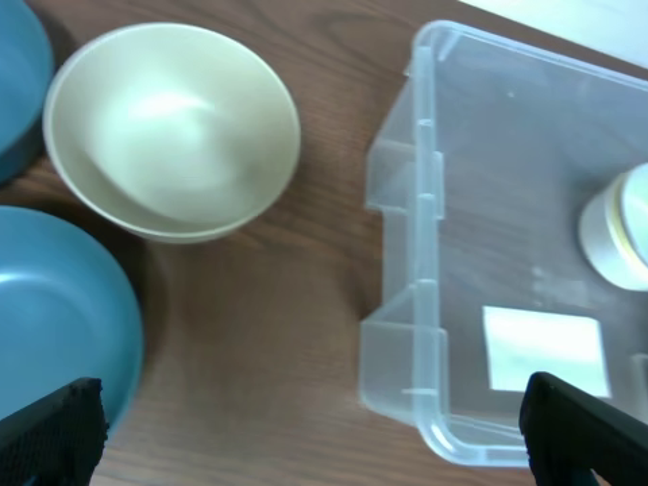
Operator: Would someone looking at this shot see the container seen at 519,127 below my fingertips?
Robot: No.
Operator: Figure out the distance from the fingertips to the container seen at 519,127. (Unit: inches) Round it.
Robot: Roughly 15 inches.
